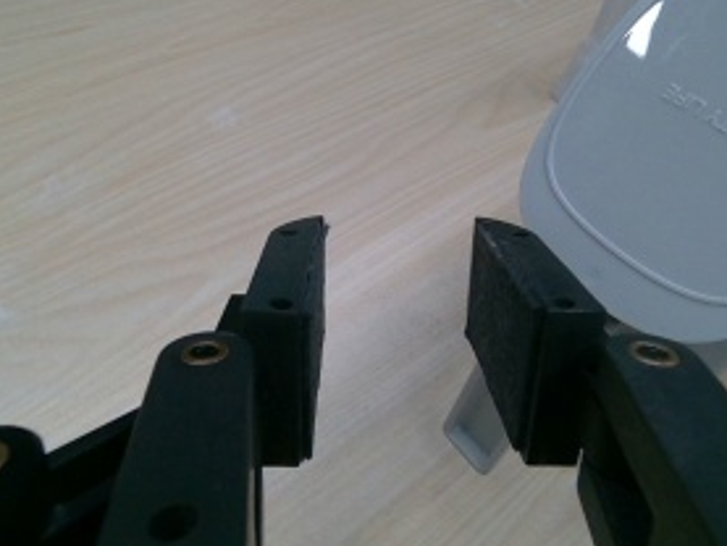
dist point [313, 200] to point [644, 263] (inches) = 7.2
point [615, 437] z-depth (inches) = 2.9
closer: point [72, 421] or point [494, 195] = point [72, 421]
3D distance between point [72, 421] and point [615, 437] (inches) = 8.0
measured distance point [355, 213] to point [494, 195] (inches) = 3.2
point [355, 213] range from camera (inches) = 11.8
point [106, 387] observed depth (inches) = 8.8
